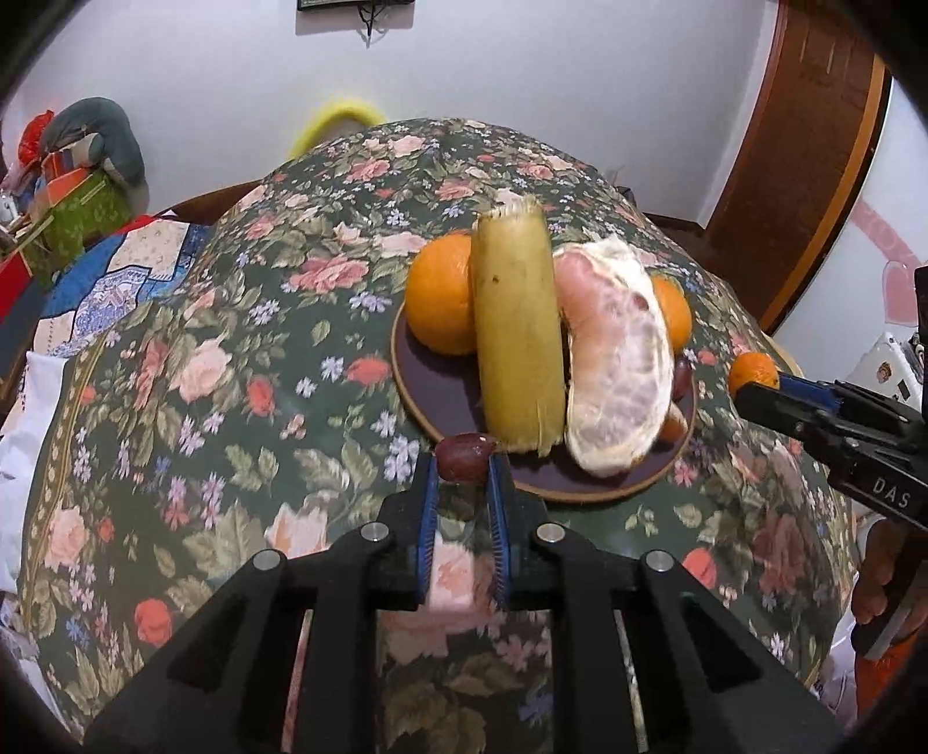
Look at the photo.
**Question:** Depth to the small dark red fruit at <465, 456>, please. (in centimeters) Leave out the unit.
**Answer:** 12.2

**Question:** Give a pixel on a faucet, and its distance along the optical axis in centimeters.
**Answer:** No faucet in view.

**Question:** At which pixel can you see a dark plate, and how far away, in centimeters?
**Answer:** <440, 406>, 17.8 centimetres

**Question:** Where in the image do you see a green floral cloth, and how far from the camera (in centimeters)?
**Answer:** <203, 360>, 17.3 centimetres

